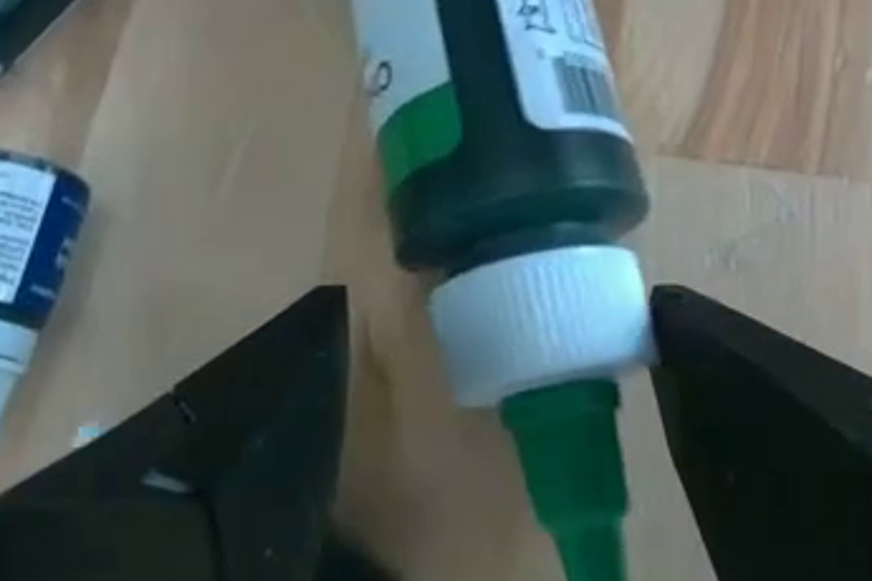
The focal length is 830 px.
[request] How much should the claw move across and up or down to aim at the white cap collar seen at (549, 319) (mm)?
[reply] 2 right, 8 up
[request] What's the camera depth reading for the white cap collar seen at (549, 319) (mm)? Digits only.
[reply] 95
